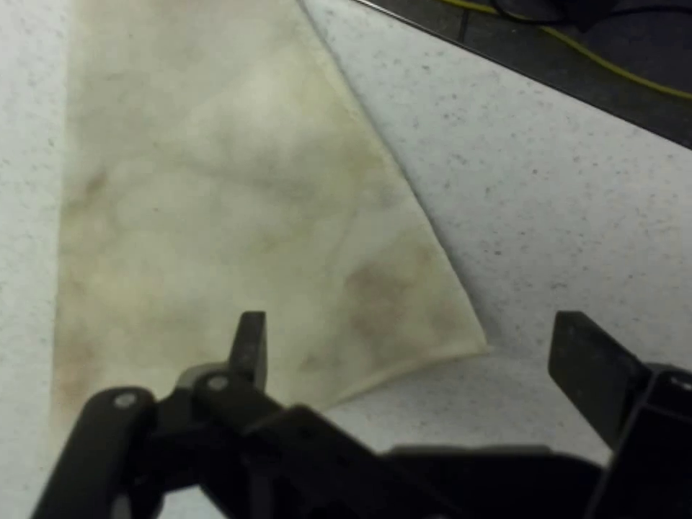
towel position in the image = <215, 202>
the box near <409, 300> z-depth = not in the image
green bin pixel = not found
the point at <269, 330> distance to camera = 250 mm
